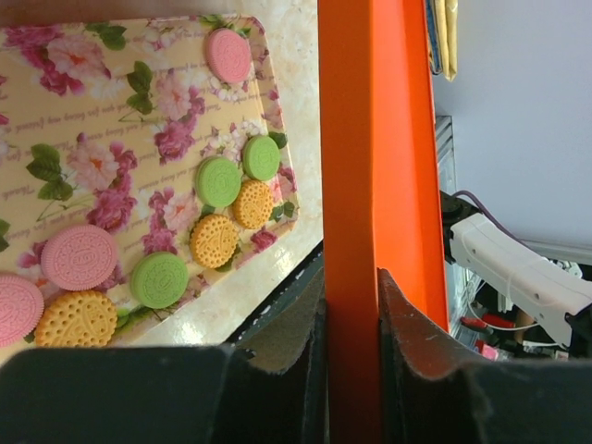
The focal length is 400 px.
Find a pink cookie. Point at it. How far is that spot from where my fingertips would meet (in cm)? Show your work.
Where the fingertips would meet: at (353, 274), depth ≈ 14.9 cm
Pink cookie: at (80, 250), depth ≈ 26.2 cm
Forward = object depth - fingertip depth = 26.2 - 14.9 = 11.3 cm
Right of the fingertips ≈ -18.0 cm
Down from the fingertips ≈ -0.1 cm
Straight-line distance = √(forward² + right² + down²) = √(11.3² + (-18.0)² + (-0.1)²) = 21.3 cm
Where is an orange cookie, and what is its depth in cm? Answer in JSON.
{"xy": [78, 321], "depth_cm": 26.5}
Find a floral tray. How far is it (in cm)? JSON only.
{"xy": [97, 110], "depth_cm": 26.6}
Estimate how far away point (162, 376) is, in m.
0.032
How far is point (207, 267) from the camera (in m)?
0.354
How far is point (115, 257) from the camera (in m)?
0.282
